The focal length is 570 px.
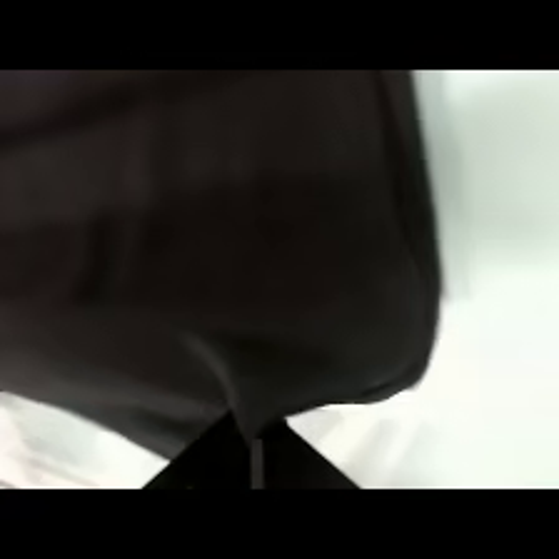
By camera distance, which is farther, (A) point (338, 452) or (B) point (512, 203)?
(A) point (338, 452)

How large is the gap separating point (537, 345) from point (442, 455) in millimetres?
67

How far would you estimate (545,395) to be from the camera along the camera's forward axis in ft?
0.590

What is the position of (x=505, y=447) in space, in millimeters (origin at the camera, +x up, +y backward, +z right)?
(-48, -200, 92)

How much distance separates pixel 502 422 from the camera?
0.642 ft

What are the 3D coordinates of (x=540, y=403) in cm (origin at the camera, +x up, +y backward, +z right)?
(-2.9, -18.2, 9.5)

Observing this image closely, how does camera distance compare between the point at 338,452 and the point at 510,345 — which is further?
the point at 338,452

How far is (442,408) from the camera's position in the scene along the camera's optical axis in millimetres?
210

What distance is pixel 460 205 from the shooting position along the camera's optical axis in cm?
16.8

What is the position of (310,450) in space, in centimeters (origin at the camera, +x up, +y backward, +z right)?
(-3.8, -15.4, 1.8)

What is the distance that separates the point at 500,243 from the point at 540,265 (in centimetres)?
1.2

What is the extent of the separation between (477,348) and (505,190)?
0.180ft

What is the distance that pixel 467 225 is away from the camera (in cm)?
17.0

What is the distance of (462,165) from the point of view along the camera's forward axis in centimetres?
16.2

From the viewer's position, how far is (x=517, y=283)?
16.7 cm

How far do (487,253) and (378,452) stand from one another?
110 millimetres

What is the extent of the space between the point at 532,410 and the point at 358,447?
0.084 metres

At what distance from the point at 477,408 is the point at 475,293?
0.046 meters

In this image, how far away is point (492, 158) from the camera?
0.511ft

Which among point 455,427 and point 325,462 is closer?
point 325,462

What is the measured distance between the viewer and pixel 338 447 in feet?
0.852
